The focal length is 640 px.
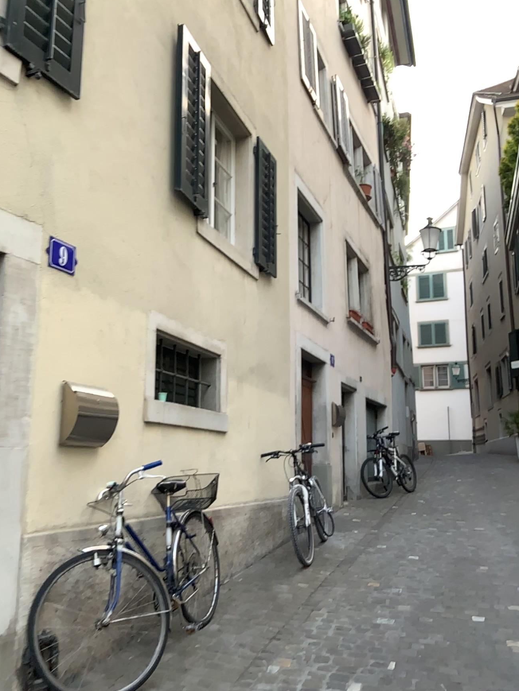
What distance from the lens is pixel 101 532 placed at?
3.45 m

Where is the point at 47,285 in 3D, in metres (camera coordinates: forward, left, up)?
(3.27, 1.08, 0.31)

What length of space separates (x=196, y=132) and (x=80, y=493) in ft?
9.49

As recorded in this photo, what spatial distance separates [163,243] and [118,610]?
7.84ft

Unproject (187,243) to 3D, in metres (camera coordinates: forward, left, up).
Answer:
(4.88, 0.55, 0.78)

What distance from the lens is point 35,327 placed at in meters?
3.15

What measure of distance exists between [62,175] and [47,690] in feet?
8.37

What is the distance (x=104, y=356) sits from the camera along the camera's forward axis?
12.2 feet

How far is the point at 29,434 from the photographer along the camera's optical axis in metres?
3.05

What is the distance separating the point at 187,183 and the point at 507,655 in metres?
3.73

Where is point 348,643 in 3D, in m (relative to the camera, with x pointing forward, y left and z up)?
(3.64, -0.51, -1.70)

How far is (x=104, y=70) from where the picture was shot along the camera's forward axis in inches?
154

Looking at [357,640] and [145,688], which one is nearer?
[145,688]

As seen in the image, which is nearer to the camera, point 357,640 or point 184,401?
point 357,640

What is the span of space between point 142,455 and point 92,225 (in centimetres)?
145

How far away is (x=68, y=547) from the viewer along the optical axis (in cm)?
329

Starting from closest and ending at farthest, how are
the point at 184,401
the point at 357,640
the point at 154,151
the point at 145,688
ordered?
the point at 145,688 → the point at 357,640 → the point at 154,151 → the point at 184,401

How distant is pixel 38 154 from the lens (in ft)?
10.7

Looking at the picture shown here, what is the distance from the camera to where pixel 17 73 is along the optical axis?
124 inches

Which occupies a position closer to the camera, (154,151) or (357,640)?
(357,640)

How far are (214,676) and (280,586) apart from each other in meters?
1.58

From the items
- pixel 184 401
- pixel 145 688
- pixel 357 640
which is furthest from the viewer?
pixel 184 401

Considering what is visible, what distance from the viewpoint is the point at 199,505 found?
4.37 meters
